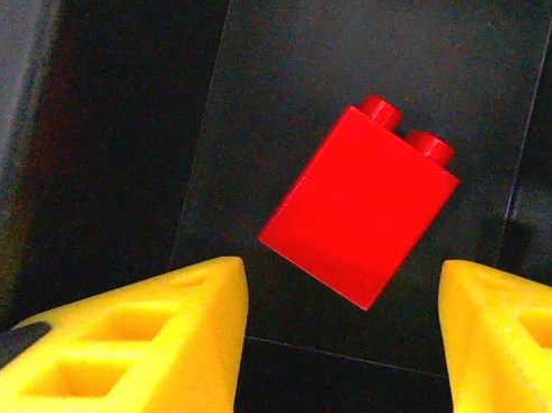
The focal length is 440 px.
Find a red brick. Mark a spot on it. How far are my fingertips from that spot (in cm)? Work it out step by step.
Where the fingertips would meet: pixel (344, 282), depth ~ 9.5 cm
Red brick: pixel (359, 204), depth ~ 10.1 cm
Ahead = object depth - fingertip depth = 10.1 - 9.5 = 0.6 cm
Right of the fingertips ~ 0.4 cm
Down from the fingertips ~ -1.6 cm
Straight-line distance = sqrt(ahead**2 + right**2 + down**2) = sqrt(0.6**2 + 0.4**2 + (-1.6)**2) = 1.8 cm
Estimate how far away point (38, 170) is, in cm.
6.2
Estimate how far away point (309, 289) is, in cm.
13.4
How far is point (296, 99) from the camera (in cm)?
13.3
